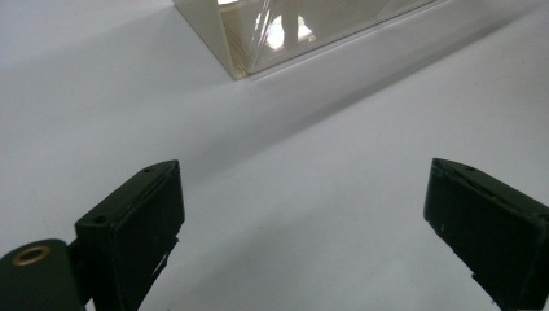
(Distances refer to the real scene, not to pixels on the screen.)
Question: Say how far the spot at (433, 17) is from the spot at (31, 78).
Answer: 33 centimeters

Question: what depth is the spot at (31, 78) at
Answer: 21 centimeters

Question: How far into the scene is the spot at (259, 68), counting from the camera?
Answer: 20 centimeters

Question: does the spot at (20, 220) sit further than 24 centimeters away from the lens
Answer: nope

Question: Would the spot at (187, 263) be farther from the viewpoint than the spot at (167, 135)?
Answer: nope

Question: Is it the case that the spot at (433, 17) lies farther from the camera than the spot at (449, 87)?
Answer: yep

